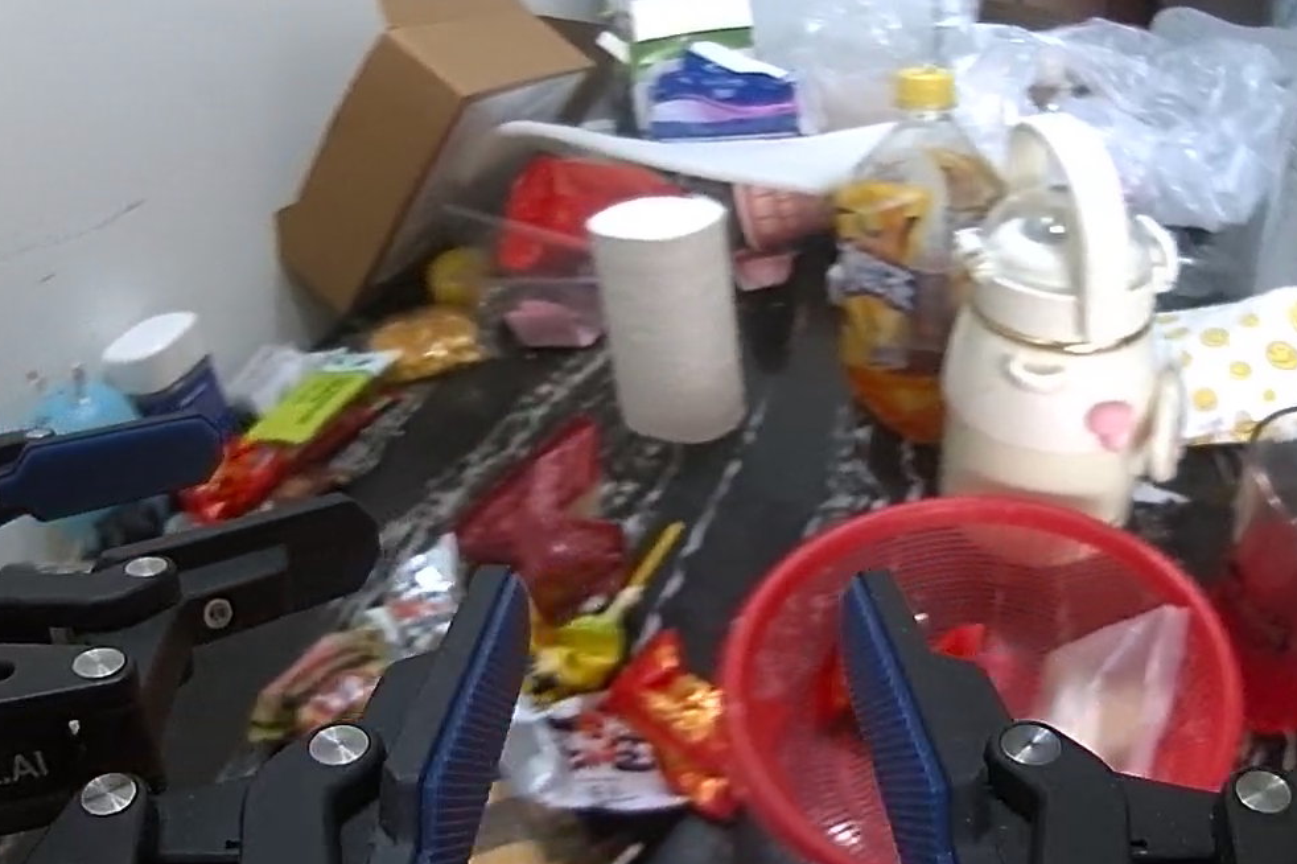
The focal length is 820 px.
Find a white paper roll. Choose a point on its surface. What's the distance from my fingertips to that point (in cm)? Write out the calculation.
Where the fingertips would meet: pixel (691, 598), depth ≈ 12.9 cm
White paper roll: pixel (661, 255), depth ≈ 42.1 cm
Forward = object depth − fingertip depth = 42.1 − 12.9 = 29.2 cm
Right of the fingertips ≈ -1.3 cm
Down from the fingertips ≈ -9.8 cm
Straight-line distance = √(forward² + right² + down²) = √(29.2² + (-1.3)² + (-9.8)²) = 30.8 cm
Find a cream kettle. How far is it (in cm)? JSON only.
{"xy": [1065, 398], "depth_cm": 29.2}
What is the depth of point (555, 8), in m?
1.081
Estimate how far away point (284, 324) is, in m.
0.653
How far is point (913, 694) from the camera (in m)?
0.088
